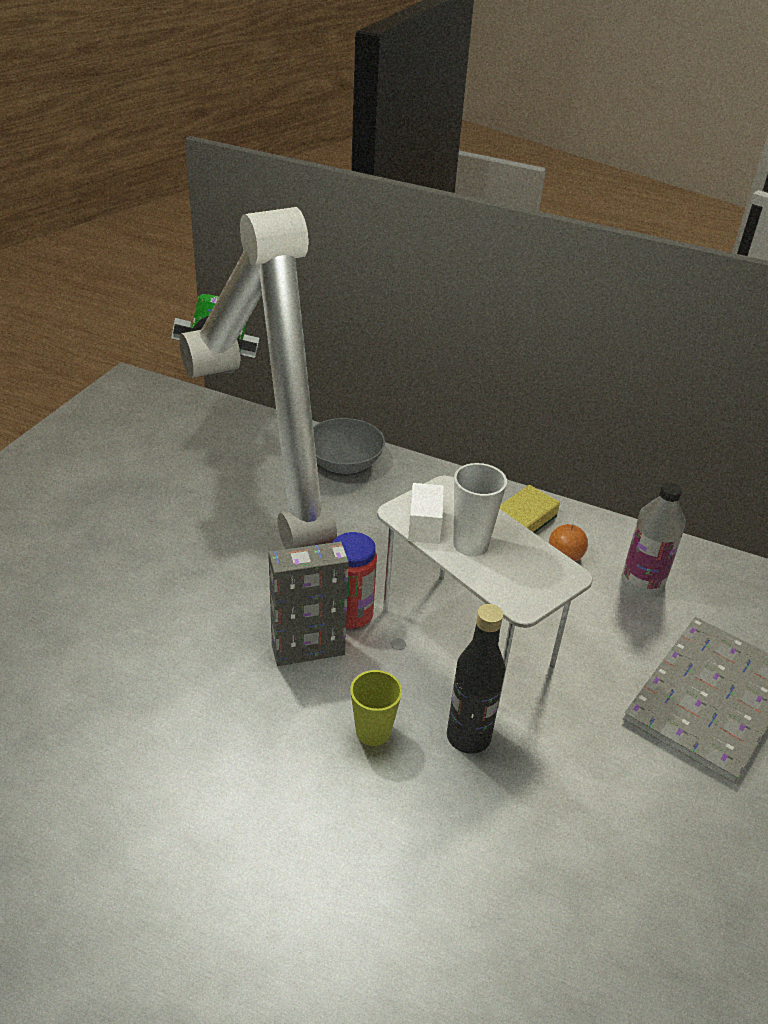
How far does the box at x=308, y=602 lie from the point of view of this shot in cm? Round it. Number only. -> 127
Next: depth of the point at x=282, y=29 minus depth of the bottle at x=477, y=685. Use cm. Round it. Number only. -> 323
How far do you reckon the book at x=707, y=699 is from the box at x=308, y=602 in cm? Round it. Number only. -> 57
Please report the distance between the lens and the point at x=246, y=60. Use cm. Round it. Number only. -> 430
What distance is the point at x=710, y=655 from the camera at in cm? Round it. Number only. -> 137
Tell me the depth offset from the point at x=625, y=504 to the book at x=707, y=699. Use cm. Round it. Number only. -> -68
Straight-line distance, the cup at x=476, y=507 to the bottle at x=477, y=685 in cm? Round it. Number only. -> 22
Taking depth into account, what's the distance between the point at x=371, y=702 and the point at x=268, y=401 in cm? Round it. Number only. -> 115
